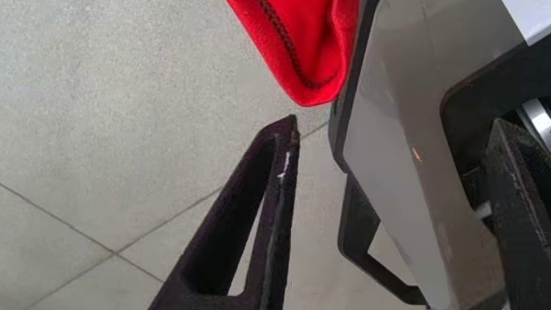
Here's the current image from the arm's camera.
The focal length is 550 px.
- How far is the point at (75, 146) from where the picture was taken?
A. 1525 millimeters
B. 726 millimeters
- B. 726 millimeters
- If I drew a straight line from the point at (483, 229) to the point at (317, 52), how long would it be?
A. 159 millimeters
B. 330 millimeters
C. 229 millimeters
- B. 330 millimeters
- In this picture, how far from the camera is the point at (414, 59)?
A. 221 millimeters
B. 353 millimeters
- B. 353 millimeters
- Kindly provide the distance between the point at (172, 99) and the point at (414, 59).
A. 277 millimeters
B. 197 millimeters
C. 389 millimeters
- C. 389 millimeters
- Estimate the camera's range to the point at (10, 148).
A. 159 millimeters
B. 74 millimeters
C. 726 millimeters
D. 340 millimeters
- C. 726 millimeters
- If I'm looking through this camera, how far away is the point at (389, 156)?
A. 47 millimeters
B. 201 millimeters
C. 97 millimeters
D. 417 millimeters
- D. 417 millimeters
